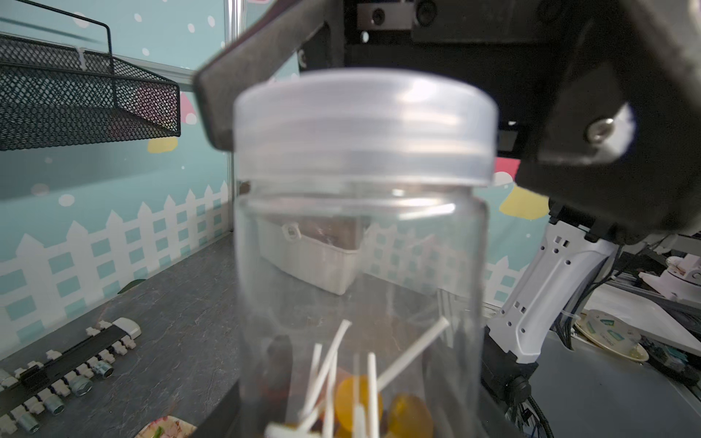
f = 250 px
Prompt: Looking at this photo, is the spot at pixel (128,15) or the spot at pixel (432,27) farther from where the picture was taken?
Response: The spot at pixel (128,15).

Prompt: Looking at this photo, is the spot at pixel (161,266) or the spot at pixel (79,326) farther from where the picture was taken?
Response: The spot at pixel (161,266).

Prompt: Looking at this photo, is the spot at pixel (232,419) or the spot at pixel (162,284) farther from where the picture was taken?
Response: The spot at pixel (162,284).

